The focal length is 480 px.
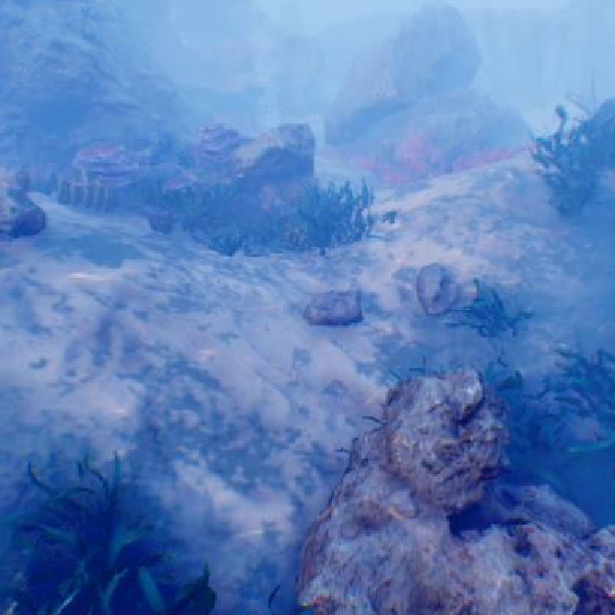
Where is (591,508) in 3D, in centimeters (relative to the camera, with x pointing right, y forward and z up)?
(360, 606, -249)

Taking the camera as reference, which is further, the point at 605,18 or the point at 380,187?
the point at 605,18

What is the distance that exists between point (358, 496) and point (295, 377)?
287 cm

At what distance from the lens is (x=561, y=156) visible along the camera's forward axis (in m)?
11.4

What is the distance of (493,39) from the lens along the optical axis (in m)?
31.4

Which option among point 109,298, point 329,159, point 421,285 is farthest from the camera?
point 329,159

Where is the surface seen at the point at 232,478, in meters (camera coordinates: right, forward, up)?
(-0.86, 6.03, -1.99)

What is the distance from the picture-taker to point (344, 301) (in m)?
9.18

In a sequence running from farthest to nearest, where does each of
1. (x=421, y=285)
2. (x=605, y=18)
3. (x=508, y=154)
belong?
(x=605, y=18), (x=508, y=154), (x=421, y=285)

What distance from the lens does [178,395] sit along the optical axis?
6.65 m

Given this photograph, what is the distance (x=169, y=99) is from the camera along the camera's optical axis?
16911 mm

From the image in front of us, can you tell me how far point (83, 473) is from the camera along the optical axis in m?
5.34

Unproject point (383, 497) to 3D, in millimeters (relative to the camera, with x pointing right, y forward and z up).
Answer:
(765, 4843, -1823)

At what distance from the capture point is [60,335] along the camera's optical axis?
264 inches

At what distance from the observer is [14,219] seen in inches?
304

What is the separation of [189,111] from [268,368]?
1502cm

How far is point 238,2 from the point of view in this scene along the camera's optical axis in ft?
97.7

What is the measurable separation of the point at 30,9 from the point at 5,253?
931 centimetres

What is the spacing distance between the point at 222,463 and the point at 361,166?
1467 centimetres

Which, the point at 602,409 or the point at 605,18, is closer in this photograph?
the point at 602,409

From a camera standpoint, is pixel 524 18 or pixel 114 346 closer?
pixel 114 346

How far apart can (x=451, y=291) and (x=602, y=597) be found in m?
5.85

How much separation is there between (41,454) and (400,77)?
60.3 ft
